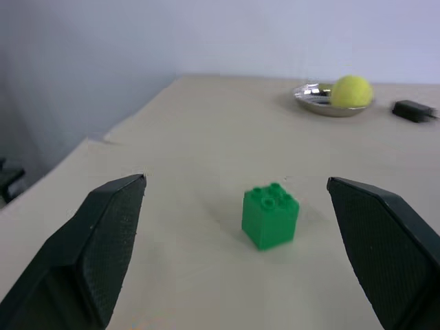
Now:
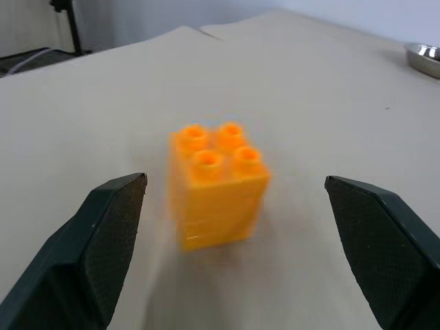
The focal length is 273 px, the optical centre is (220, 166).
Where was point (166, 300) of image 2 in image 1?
out of view
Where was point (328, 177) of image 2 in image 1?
on the gripper
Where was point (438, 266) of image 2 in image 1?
on the gripper
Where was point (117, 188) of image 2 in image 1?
on the gripper
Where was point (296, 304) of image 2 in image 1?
out of view
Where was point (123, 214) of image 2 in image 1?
on the gripper
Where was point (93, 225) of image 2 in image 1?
on the gripper
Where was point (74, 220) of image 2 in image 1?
on the gripper
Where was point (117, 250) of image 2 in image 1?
on the gripper
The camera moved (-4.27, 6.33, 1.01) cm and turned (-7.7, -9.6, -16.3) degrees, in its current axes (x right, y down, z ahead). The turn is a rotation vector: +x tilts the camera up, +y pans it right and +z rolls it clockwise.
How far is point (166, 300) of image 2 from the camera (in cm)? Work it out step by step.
Same point in image 1: out of view, so can't triangulate
Estimated depth ≈ 10.8 cm
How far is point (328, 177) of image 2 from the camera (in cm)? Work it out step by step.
Same point in image 1: it moves with the camera, so can't triangulate
Estimated depth ≈ 10.3 cm
